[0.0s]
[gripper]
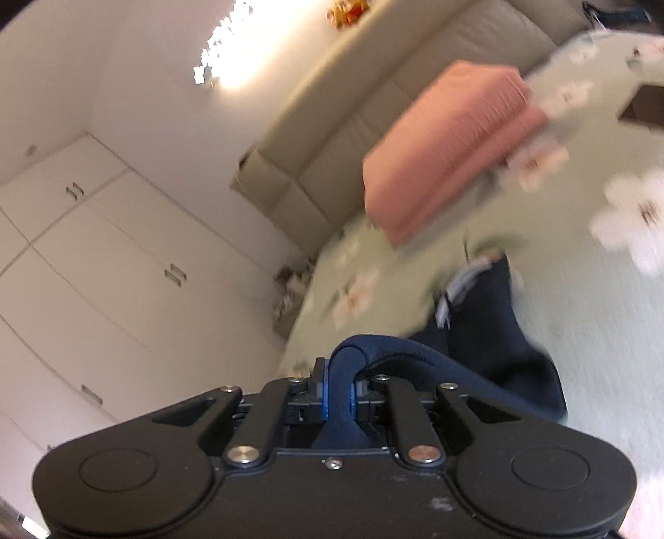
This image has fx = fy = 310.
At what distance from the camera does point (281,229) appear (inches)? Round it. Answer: 63 inches
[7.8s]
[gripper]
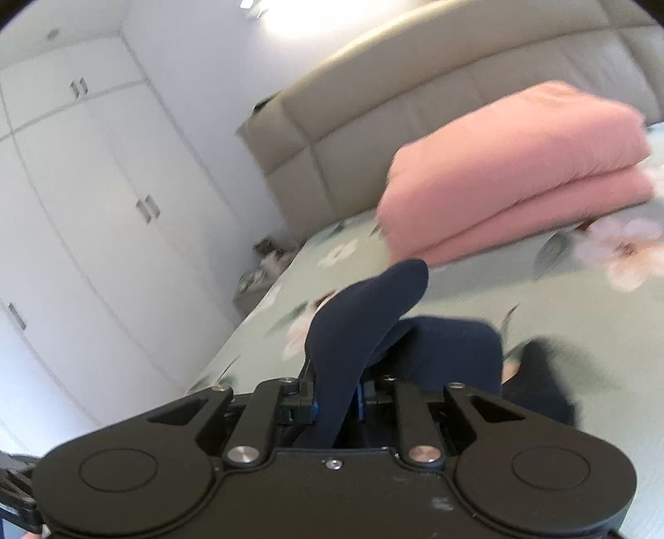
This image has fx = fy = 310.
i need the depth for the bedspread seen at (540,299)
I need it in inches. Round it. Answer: 16 inches
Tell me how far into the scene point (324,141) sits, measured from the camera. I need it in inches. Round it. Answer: 44 inches
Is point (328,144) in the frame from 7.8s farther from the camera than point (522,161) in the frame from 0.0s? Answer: yes
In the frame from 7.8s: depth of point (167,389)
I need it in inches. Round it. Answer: 50 inches
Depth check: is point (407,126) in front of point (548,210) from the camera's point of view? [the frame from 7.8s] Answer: no
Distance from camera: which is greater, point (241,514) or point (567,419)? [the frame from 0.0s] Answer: point (567,419)
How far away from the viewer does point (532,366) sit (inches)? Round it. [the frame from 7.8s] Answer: 13 inches
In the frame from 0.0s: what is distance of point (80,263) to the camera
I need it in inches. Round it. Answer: 48 inches
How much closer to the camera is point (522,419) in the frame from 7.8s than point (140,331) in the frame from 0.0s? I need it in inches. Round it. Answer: 50 inches
